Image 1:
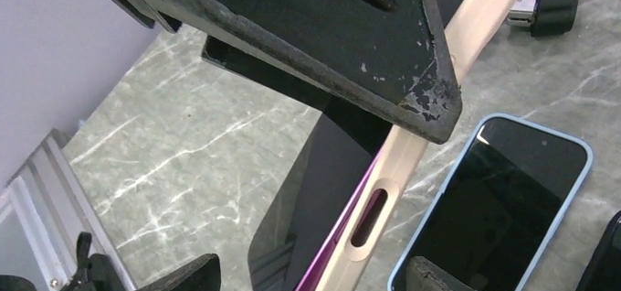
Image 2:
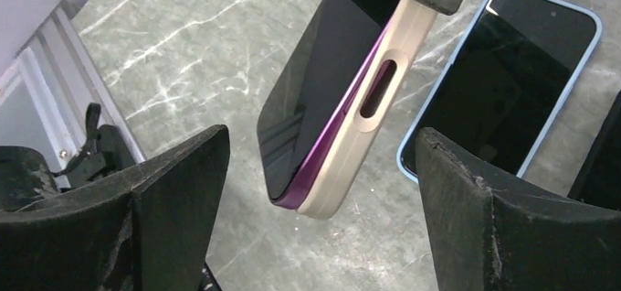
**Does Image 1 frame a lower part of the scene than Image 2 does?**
no

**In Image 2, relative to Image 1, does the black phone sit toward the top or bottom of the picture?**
top

